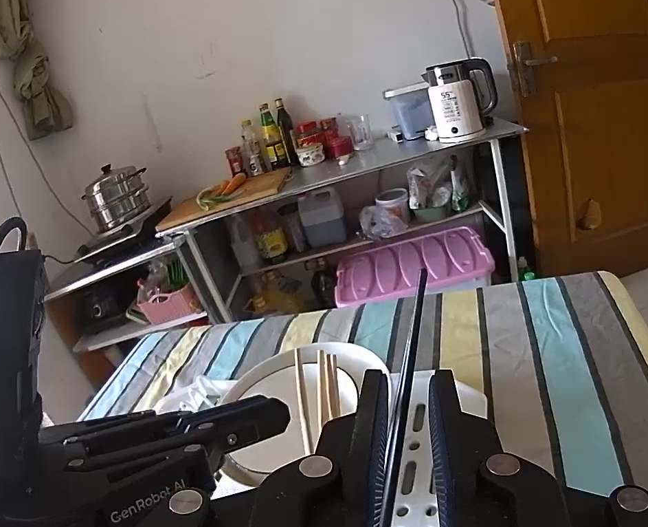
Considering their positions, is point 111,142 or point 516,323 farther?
point 111,142

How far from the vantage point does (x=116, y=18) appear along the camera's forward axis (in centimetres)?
143.8

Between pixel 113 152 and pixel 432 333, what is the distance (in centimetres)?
171.3

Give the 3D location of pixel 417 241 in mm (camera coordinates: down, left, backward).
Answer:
(-87, -360, -1611)

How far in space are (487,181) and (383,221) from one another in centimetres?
43.8

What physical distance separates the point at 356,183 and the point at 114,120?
1106 millimetres

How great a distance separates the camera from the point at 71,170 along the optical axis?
5.569 ft

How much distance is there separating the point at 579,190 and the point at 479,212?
40.0 cm

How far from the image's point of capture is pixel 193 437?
16.4cm

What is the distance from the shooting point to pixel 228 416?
0.608 feet

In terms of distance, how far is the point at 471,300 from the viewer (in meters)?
0.49

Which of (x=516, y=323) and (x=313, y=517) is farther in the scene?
(x=516, y=323)

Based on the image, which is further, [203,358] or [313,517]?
[203,358]

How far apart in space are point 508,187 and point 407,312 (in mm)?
1082

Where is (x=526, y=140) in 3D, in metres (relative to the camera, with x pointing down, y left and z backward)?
(-0.417, -0.649, -1.240)

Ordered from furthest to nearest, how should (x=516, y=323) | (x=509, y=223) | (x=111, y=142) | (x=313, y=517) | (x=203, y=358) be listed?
1. (x=111, y=142)
2. (x=509, y=223)
3. (x=203, y=358)
4. (x=516, y=323)
5. (x=313, y=517)

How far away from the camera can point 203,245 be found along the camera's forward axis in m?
1.42

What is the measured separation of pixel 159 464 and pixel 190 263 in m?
1.28

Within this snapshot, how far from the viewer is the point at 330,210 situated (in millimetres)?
1590

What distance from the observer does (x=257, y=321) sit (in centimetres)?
62.9

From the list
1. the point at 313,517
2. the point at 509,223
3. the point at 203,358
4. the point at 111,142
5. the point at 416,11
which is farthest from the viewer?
the point at 111,142

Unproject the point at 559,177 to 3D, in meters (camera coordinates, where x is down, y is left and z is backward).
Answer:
(-0.311, -0.806, -1.287)

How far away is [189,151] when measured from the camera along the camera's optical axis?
1665 mm
